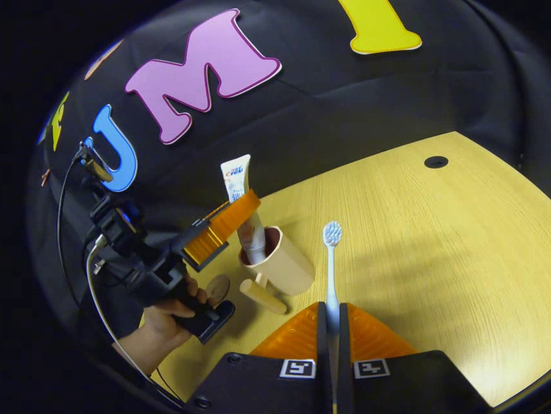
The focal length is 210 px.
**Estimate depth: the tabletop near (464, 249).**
0.168 metres

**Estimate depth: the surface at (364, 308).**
0.203 metres

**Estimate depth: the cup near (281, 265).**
0.256 metres

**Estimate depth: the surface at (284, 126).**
0.443 metres

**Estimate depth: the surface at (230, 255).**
0.499 metres

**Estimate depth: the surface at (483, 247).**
0.148 metres

